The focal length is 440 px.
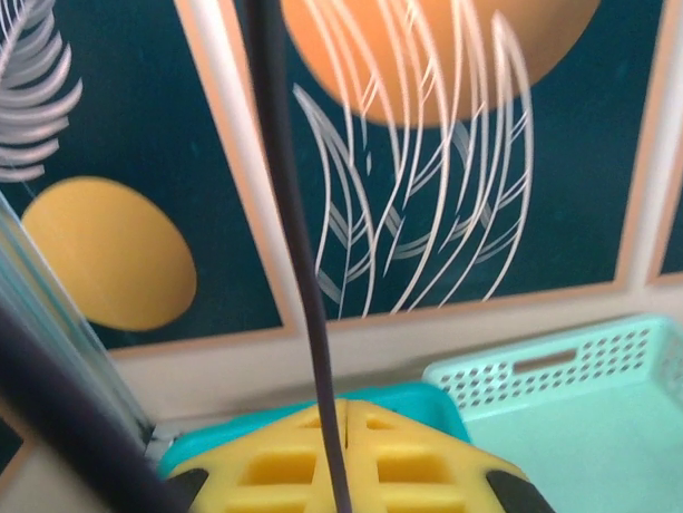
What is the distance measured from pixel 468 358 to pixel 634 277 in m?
0.19

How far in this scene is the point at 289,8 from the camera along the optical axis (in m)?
0.32

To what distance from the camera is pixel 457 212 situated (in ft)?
1.34

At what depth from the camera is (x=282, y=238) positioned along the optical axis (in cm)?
42.8

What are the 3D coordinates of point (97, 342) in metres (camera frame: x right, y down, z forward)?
(-0.281, 0.099, 0.502)

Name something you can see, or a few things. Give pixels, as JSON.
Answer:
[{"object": "dark strand", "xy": [310, 303]}]

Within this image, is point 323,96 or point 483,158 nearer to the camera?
point 323,96

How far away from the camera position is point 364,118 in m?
0.36

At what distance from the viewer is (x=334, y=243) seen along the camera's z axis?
430mm

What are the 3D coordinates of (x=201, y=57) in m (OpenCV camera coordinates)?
(-0.109, -0.154, 0.340)

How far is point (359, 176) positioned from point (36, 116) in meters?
0.28

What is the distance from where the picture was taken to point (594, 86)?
34.8 cm

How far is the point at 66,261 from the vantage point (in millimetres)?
444

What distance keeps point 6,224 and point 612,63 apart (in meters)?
0.54

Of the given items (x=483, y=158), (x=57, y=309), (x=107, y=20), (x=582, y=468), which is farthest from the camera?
(x=57, y=309)

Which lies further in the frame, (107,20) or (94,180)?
(94,180)

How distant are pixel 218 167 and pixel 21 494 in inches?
14.17

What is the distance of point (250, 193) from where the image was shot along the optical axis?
1.317ft
